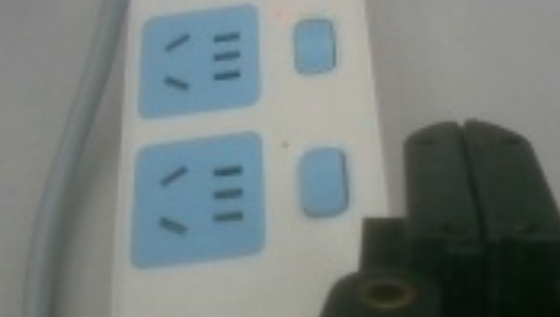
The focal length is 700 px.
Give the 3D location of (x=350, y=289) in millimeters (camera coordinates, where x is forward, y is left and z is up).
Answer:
(73, -8, -14)

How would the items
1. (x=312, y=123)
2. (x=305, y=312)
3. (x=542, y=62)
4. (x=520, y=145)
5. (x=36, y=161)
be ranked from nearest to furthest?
(x=520, y=145) → (x=305, y=312) → (x=312, y=123) → (x=542, y=62) → (x=36, y=161)

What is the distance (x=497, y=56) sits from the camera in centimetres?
21.8

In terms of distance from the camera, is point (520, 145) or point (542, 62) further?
point (542, 62)

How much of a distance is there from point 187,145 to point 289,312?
0.05m

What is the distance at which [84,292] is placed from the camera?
215 millimetres

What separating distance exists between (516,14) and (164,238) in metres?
0.13

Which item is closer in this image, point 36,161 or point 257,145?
point 257,145

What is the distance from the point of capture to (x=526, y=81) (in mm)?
212

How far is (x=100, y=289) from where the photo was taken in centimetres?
21.4

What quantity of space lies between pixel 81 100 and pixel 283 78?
0.07 metres

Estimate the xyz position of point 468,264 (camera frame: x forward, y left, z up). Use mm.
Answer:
(77, -21, -12)

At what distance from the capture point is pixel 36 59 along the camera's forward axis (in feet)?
0.83

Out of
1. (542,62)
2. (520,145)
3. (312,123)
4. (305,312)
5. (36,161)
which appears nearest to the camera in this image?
(520,145)

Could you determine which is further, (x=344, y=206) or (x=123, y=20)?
(x=123, y=20)

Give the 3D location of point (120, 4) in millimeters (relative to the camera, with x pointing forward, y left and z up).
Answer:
(221, 47, 47)

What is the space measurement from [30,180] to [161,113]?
60mm

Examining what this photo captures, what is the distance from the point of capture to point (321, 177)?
18.0 cm

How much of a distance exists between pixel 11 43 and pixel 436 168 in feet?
0.67

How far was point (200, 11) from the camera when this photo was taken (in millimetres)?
211

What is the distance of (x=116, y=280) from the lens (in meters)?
0.18

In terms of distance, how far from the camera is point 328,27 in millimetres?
200
